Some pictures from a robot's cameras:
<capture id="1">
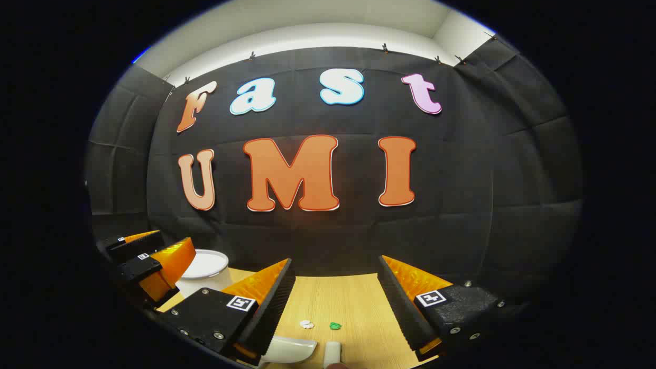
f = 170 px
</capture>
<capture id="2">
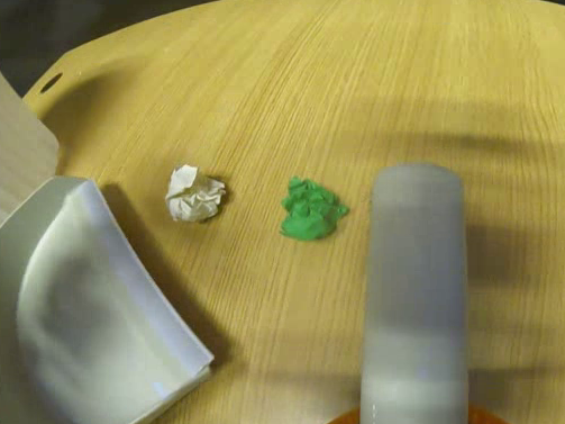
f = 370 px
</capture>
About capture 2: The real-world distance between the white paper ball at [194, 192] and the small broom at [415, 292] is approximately 15.9 cm.
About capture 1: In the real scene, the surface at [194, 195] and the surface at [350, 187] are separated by 62.6 cm, point to point.
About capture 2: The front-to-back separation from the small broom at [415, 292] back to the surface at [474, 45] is 14.0 cm.
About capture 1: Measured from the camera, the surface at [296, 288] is 53.7 cm away.
